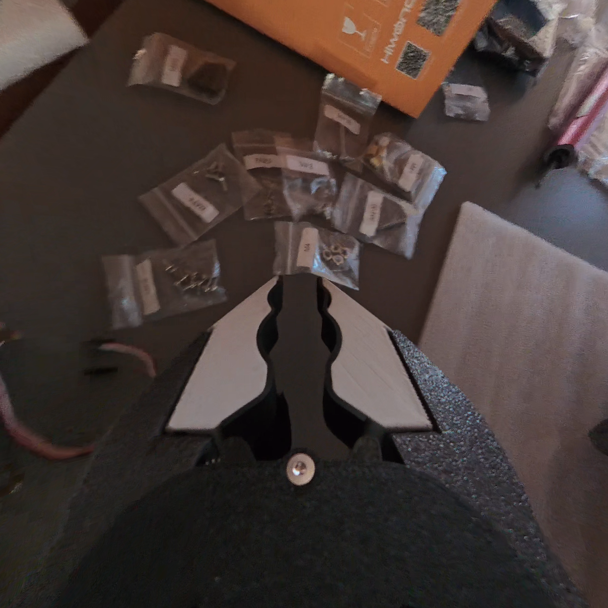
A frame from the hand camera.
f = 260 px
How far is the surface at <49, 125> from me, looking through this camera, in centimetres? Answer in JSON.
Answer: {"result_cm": 15.2}
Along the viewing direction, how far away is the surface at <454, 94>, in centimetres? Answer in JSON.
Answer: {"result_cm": 19.9}
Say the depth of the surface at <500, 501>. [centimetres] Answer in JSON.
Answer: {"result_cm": 5.1}
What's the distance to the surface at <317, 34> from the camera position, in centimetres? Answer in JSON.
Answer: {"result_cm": 16.9}
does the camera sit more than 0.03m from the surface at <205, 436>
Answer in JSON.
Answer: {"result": true}
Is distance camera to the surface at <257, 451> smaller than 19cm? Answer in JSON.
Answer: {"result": true}
